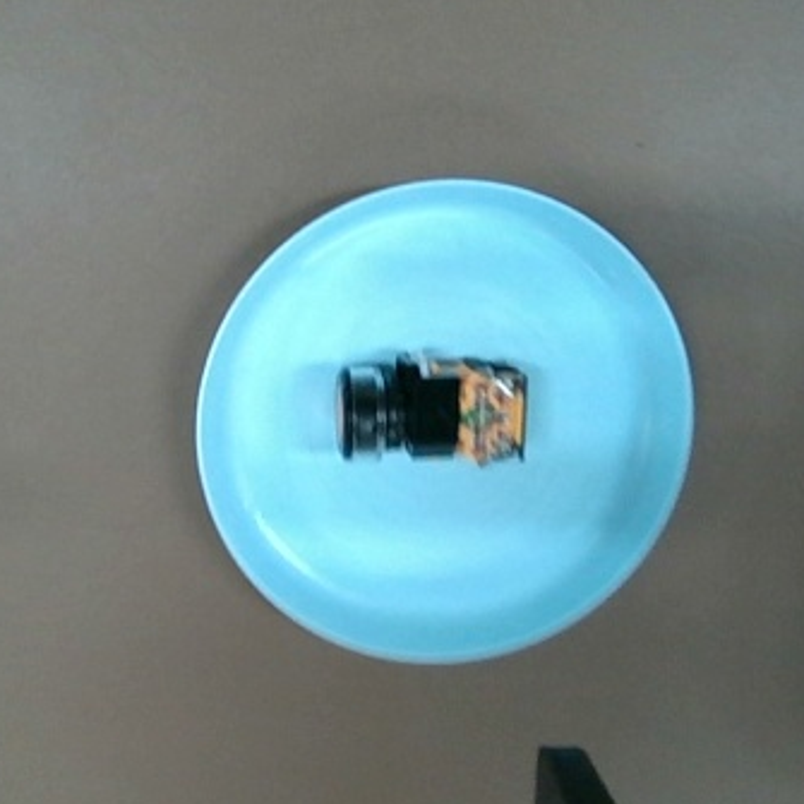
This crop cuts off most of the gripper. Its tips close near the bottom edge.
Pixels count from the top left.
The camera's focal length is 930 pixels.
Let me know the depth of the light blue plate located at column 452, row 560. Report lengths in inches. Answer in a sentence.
The light blue plate appears at a camera distance of 14.9 inches.

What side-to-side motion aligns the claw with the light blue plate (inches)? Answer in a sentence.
The left-right offset of the light blue plate with respect to the end effector is 2.5 inches to the right.

